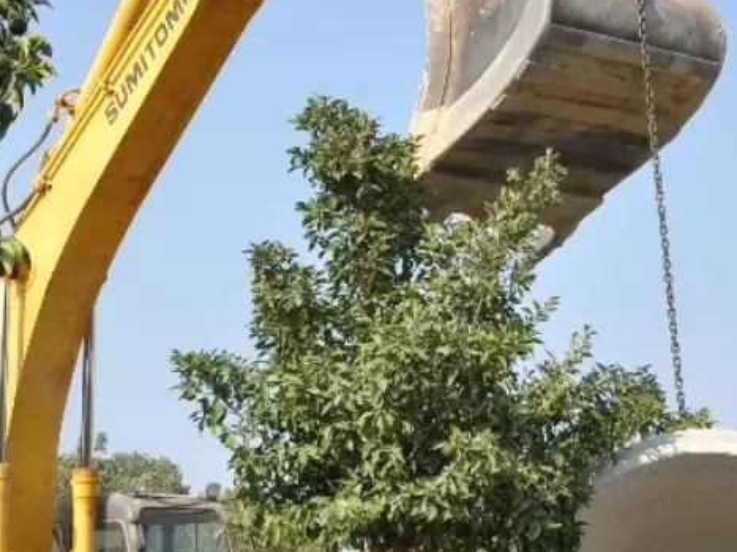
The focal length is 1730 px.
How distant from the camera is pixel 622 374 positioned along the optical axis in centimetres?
863

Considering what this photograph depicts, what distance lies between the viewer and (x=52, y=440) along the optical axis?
11.7 meters

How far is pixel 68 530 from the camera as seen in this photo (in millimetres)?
12294

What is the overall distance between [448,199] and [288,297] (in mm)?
1143

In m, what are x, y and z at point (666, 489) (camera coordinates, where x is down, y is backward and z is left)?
(1.15, -9.26, -1.60)

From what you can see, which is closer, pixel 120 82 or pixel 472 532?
pixel 472 532

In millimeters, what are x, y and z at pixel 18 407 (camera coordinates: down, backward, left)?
(886, -11614, 2356)

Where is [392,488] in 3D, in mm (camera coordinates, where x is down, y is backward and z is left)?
(966, -7851, -108)

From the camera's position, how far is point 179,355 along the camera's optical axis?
28.1 ft

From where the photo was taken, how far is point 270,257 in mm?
8557

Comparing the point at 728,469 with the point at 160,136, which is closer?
the point at 728,469

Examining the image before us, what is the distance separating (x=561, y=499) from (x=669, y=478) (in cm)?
116

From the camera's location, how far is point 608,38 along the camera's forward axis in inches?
330

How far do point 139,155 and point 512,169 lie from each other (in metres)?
3.63

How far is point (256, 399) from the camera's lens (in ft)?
27.5

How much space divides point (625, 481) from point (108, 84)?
4855 millimetres

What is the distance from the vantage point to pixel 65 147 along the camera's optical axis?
38.6 ft

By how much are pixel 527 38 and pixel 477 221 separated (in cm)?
98

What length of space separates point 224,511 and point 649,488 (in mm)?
4789

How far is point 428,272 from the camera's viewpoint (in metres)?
8.47

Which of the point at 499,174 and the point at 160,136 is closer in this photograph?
the point at 499,174
